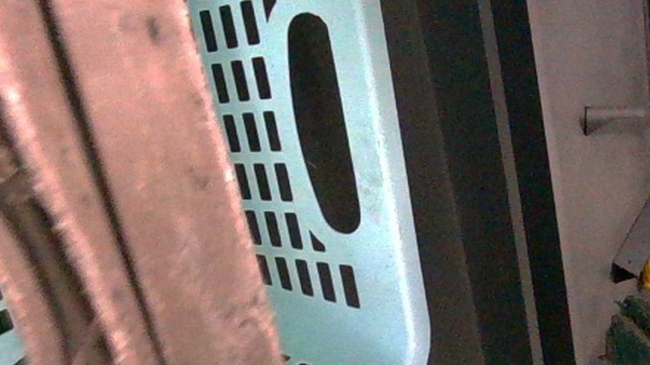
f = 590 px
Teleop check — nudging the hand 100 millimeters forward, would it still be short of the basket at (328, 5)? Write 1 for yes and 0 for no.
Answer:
1
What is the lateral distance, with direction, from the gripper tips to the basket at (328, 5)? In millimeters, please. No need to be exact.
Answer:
3 millimeters to the left
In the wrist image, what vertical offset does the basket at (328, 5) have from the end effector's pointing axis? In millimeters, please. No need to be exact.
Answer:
6 millimeters up
